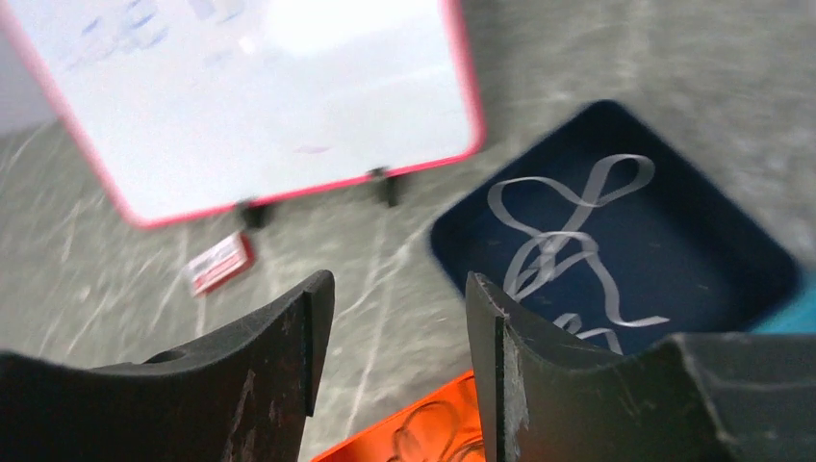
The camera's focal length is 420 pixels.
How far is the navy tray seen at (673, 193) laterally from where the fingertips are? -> 20.4 cm right.
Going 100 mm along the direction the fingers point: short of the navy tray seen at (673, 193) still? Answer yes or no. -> Yes.
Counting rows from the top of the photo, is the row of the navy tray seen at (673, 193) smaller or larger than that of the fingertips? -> Smaller.
